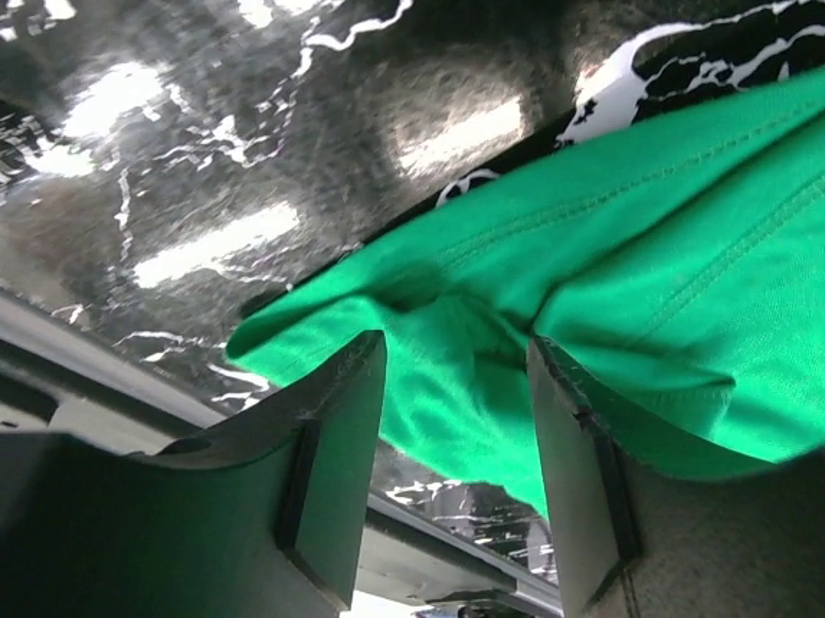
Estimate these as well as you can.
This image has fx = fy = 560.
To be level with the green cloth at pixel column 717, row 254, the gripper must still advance 0.015 m.
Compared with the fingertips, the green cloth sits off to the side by 0.066 m to the right.
